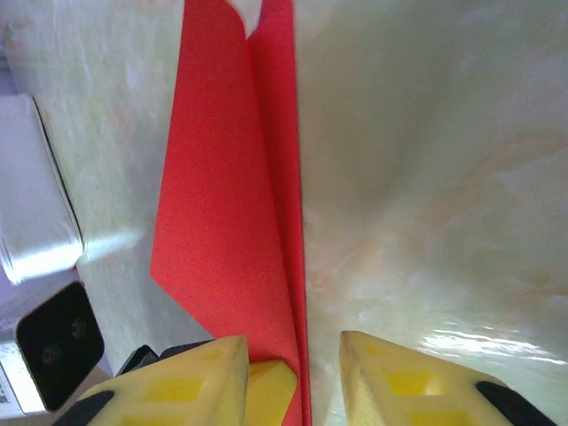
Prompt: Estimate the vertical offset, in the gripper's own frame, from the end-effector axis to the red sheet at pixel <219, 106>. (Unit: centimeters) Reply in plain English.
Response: It's 5.5 cm up.

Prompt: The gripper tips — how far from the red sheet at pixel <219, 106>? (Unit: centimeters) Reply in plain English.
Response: Looks like 8.8 cm.

